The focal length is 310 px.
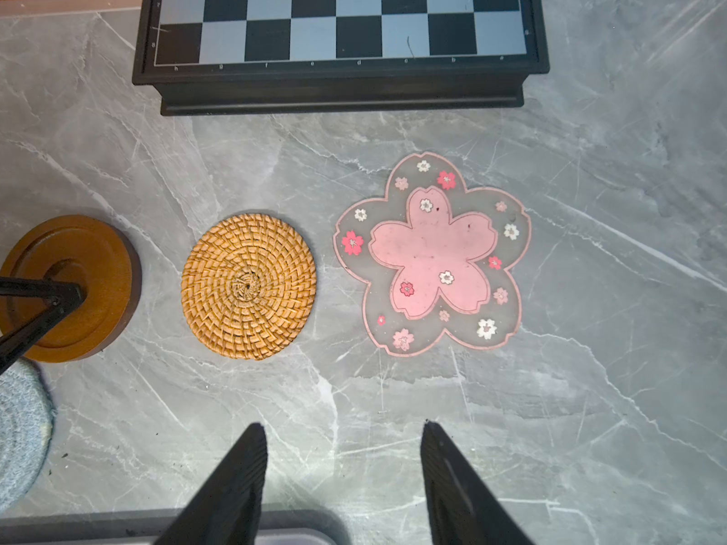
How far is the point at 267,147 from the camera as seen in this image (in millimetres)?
257

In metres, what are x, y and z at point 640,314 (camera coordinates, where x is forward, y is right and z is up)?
(0.246, 0.207, -0.029)

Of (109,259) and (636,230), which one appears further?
(636,230)

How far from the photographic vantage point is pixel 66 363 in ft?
0.743

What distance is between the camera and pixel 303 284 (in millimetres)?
234

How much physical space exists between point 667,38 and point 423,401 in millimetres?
362

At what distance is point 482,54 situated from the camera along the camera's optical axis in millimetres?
233

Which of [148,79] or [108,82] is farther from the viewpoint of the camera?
[108,82]

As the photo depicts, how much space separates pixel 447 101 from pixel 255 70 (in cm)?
15.9

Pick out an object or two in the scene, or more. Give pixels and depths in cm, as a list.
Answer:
- checkerboard (342, 33): 23.2 cm

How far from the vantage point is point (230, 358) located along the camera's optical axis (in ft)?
0.742

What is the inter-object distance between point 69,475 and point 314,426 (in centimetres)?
18.4

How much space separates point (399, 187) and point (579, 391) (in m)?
0.194

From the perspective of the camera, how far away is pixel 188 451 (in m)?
0.220

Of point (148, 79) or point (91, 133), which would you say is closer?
point (148, 79)

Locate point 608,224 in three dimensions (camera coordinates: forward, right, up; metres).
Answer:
(0.255, 0.193, 0.036)

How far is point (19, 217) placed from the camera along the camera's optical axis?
0.790ft

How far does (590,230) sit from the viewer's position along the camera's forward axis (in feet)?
0.833
